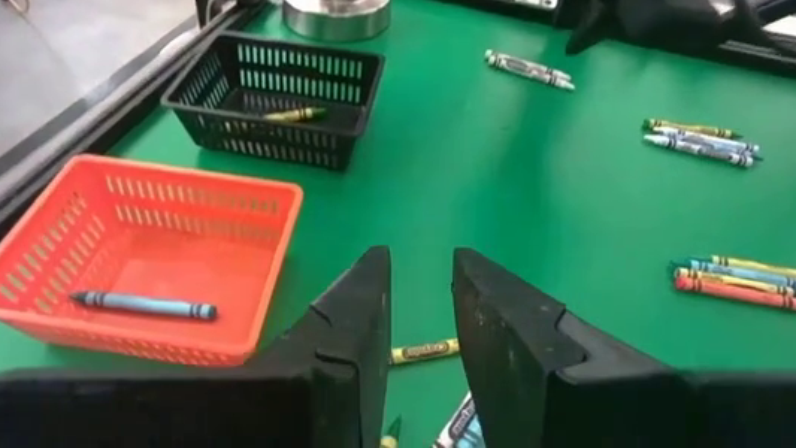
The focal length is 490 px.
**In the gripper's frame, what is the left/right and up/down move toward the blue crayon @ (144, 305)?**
Left by 0.154 metres / down by 0.115 metres

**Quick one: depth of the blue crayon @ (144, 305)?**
0.294 metres

